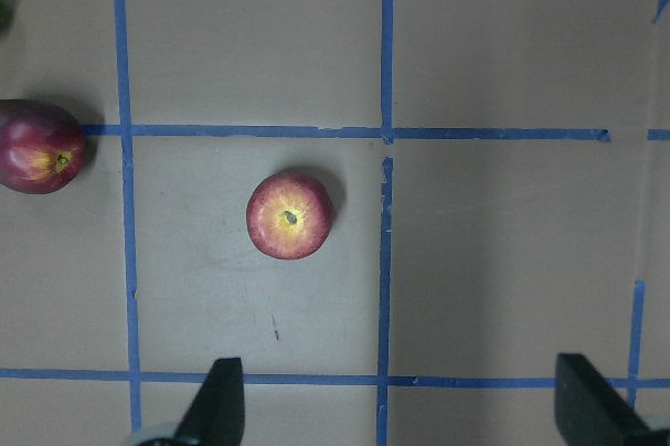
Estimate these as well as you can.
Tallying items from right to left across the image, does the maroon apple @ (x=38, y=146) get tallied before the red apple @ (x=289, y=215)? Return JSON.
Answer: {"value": "no"}
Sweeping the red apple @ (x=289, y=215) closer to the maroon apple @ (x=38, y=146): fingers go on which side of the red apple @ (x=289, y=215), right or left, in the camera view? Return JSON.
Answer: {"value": "right"}
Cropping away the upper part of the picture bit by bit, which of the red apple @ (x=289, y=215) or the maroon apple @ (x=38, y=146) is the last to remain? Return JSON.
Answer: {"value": "the red apple"}
